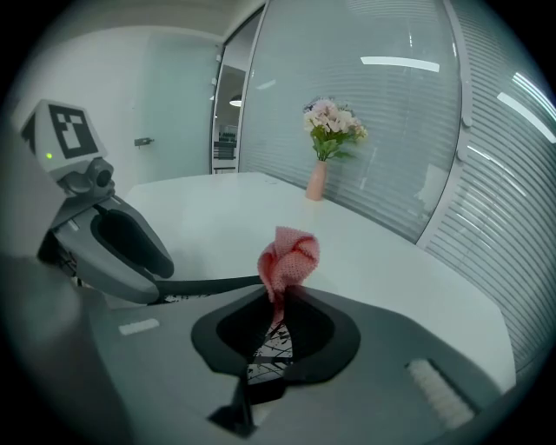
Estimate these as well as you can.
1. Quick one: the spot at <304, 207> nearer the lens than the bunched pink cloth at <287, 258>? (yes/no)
No
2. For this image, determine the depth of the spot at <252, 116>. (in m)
Around 0.688 m
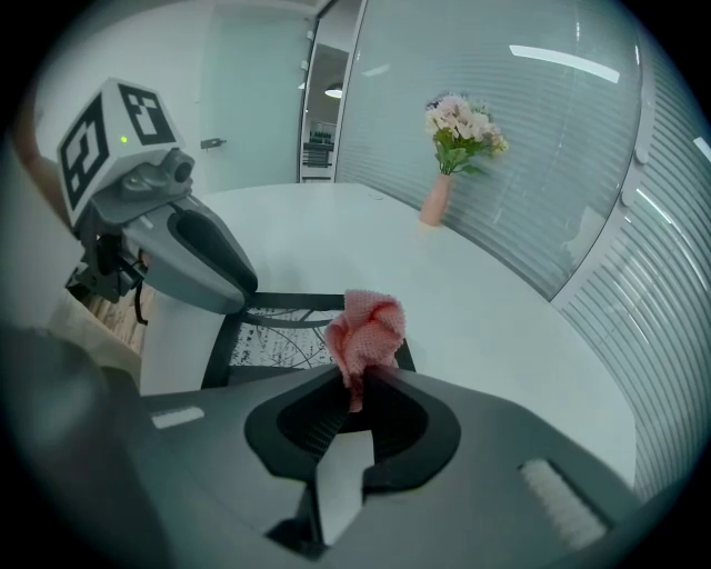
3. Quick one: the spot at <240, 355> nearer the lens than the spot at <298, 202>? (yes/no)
Yes
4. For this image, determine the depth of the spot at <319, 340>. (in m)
Around 0.129 m
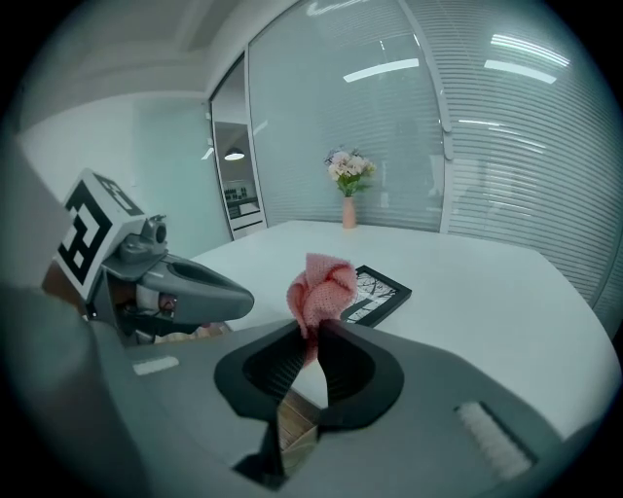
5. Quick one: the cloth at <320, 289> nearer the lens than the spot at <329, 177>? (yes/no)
Yes
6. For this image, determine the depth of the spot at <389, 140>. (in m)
Around 0.441 m
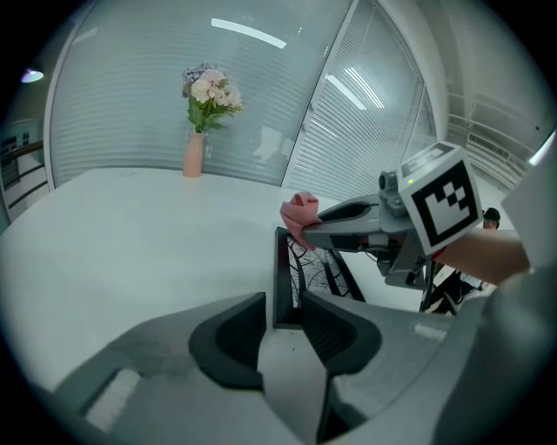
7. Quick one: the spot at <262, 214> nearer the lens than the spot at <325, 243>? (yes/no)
No
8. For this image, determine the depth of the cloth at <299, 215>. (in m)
Around 0.171 m
